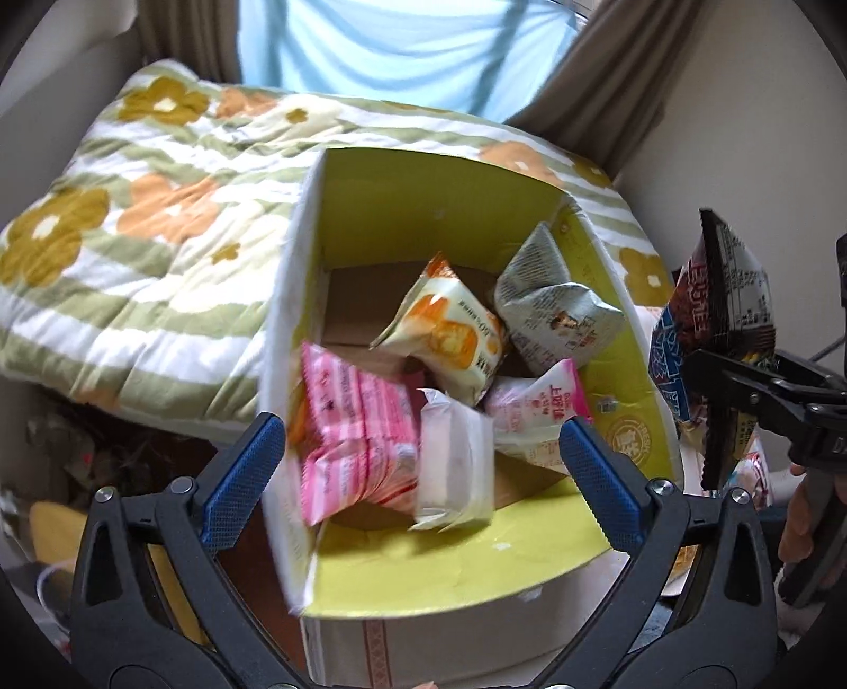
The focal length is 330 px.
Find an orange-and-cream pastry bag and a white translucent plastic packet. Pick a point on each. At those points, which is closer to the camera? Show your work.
Orange-and-cream pastry bag: pixel (450, 334), depth ≈ 23.9 cm
White translucent plastic packet: pixel (456, 461), depth ≈ 19.5 cm
Depths: 19.5 < 23.9
Closer: white translucent plastic packet
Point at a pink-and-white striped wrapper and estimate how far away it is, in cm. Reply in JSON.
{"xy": [355, 440], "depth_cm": 17.4}
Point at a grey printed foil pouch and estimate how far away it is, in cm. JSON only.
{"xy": [551, 313], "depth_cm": 24.3}
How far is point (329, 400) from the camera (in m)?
0.187
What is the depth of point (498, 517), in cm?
21.4
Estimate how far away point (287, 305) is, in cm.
16.8
